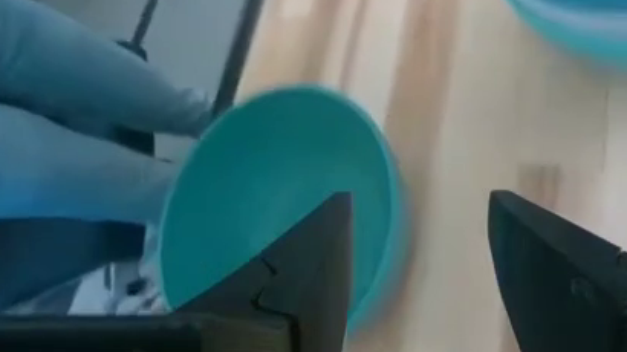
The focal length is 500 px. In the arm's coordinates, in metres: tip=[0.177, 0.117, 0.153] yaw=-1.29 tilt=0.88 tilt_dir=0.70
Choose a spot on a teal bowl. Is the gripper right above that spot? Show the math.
Teal bowl: pixel (295, 149)
Where the gripper would land: (543, 284)
Error right in the picture ≈ -0.138 m
Error up in the picture ≈ 0.086 m
Picture right, in the arm's axes = (cos(yaw), sin(yaw)) = (cos(-1.29), sin(-1.29)) = (0.277, -0.961)
Picture up, in the arm's axes = (-sin(yaw), cos(yaw)) = (0.961, 0.277)
Move = error right * picture right + error up * picture up = -0.138 * (0.277, -0.961) + 0.086 * (0.961, 0.277) = (0.044, 0.156) m
New position = tip + move = (0.177, 0.117) + (0.044, 0.156) = (0.221, 0.273) m
Distance to move = sqrt(0.044^2 + 0.156^2) = 0.162 m
Lined up (within 0.02 m)? 0.162 >= 0.02, so no
